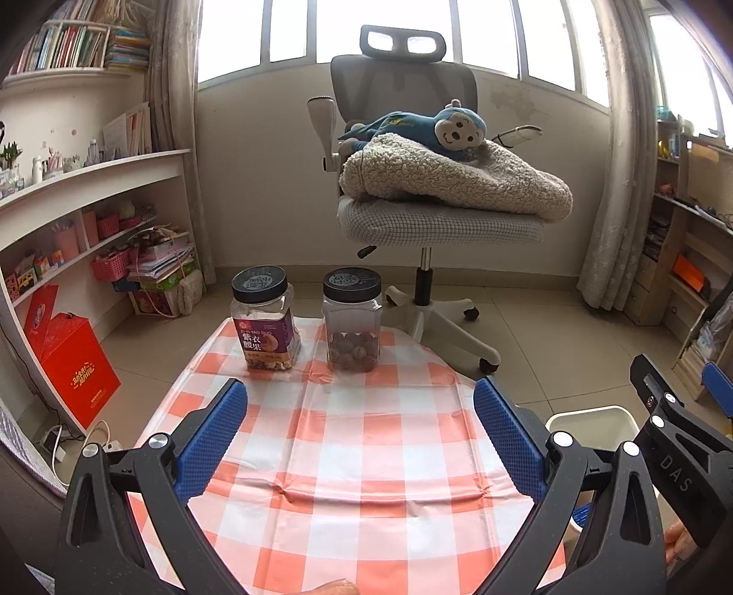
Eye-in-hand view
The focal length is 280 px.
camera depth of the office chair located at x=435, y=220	19.0 inches
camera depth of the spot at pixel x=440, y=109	31.1 inches
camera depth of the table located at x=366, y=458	13.3 inches
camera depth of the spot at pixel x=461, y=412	15.5 inches
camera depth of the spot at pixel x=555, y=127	36.3 inches
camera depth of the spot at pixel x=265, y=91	37.8 inches
